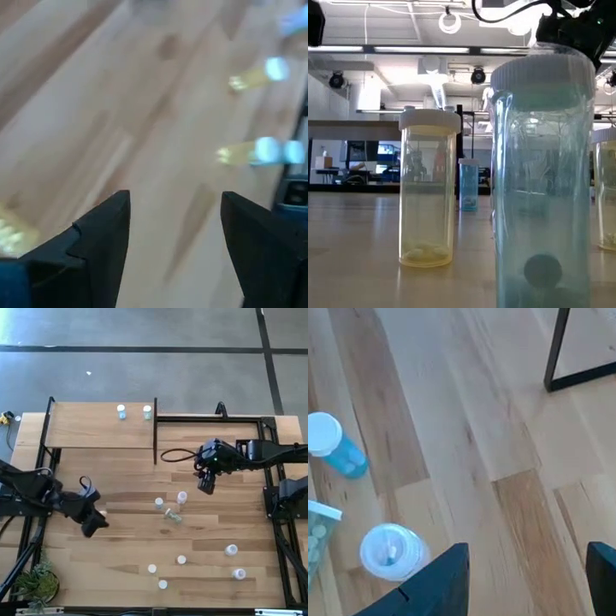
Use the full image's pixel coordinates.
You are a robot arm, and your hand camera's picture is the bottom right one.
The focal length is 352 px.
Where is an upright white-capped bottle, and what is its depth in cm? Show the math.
Pixel: (391, 549)
Opposite edges: (367, 570), (416, 533)
Size in the image = √((416 - 367)² + (570 - 533)²) = 61 px
Physical size ≈ 3.4 cm
Distance from the camera = focal length × physical size / size in the image = 352 × 3.4 / 61 = 19.6 cm
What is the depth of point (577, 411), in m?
0.297
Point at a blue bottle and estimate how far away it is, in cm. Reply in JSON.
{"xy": [332, 446], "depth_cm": 22.1}
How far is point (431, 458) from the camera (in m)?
0.283
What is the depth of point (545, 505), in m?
0.275
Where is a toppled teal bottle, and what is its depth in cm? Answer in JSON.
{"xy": [309, 545], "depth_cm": 25.1}
